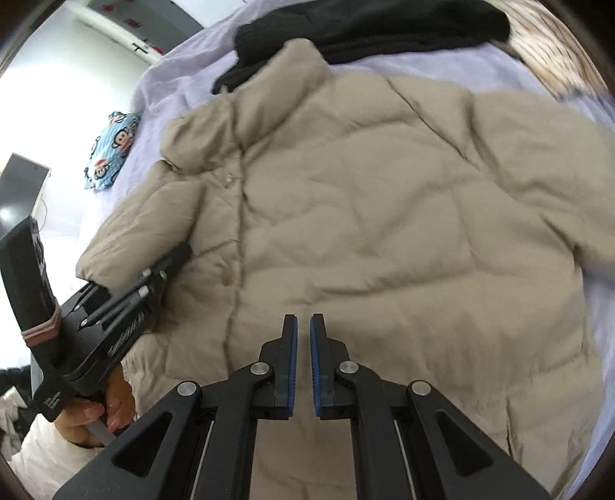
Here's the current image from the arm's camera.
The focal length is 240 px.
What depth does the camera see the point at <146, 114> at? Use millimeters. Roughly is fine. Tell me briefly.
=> The camera is 530 mm from the point at <146, 114>.
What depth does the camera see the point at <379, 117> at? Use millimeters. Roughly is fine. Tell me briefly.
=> The camera is 154 mm from the point at <379, 117>.
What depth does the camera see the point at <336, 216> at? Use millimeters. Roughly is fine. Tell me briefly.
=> The camera is 157 mm from the point at <336, 216>.
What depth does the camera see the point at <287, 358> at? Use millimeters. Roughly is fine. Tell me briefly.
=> The camera is 83 mm from the point at <287, 358>.
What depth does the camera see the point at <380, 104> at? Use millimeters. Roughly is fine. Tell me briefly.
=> The camera is 154 mm from the point at <380, 104>.
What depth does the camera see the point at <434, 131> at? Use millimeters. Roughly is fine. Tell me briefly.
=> The camera is 134 mm from the point at <434, 131>.
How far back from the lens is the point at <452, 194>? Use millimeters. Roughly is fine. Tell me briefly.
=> It's 119 mm away.
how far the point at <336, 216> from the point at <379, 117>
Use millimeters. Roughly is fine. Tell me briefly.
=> About 91 mm.
